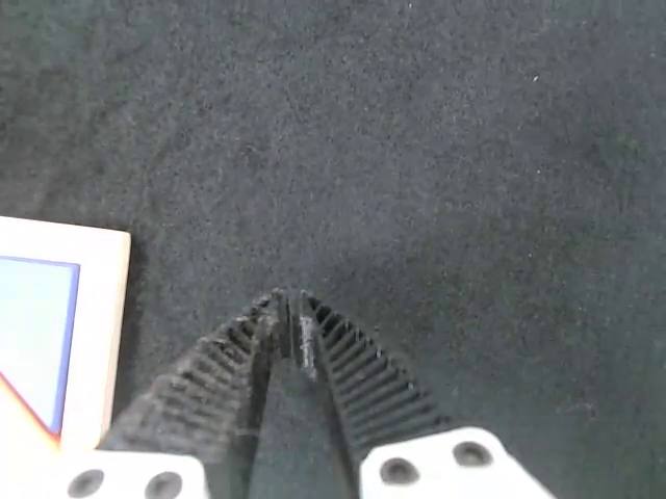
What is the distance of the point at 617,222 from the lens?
167mm

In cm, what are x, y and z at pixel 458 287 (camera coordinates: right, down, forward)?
(4.5, 1.6, 16.1)

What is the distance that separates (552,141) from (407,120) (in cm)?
5.2

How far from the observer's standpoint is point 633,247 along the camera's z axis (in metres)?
0.168

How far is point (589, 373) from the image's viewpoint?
16.6cm

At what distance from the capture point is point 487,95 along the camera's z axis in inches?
6.37

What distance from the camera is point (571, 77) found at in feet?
0.542

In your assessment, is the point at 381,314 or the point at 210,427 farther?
the point at 381,314

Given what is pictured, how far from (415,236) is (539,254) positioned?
44mm

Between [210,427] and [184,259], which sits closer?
[210,427]

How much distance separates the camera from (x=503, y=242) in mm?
163

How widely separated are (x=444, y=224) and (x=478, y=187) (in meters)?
0.017

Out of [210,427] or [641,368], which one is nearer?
[210,427]

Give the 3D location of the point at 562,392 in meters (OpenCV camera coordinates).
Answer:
(0.082, 0.053, 0.165)

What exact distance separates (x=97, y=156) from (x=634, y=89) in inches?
7.24

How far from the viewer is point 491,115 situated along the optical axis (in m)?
0.162

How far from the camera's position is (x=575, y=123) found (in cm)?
16.5

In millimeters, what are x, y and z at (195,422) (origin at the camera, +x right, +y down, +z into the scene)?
(-23, 32, 83)

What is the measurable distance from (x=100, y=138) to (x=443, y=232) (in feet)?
0.376

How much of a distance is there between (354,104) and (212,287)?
0.075 m

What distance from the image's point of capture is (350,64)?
0.153 metres
